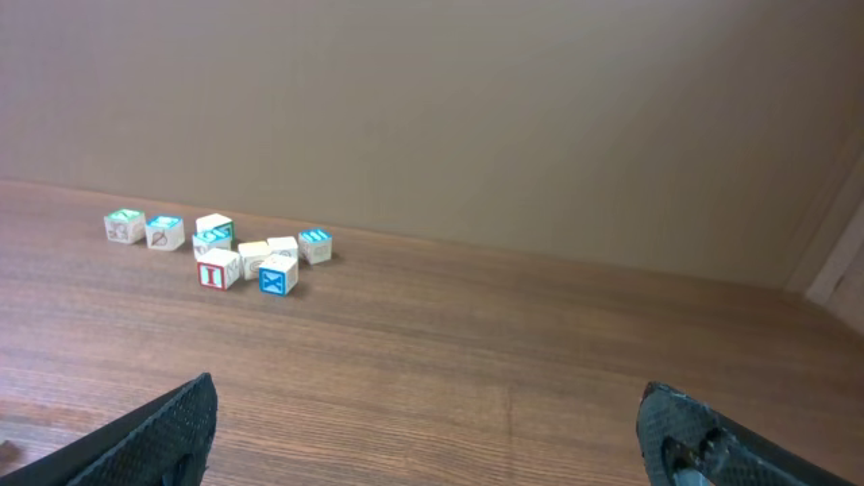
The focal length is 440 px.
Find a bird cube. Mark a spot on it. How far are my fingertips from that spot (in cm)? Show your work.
Where the fingertips would meet: at (427, 402), depth ≈ 9.5 cm
Bird cube: at (220, 261), depth ≈ 44.9 cm
Forward = object depth − fingertip depth = 44.9 − 9.5 = 35.4 cm
Right of the fingertips ≈ -21.3 cm
Down from the fingertips ≈ -1.4 cm
Distance = √(forward² + right² + down²) = √(35.4² + (-21.3)² + (-1.4)²) = 41.3 cm
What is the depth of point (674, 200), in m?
0.601
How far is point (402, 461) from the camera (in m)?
0.298
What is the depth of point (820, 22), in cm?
50.5
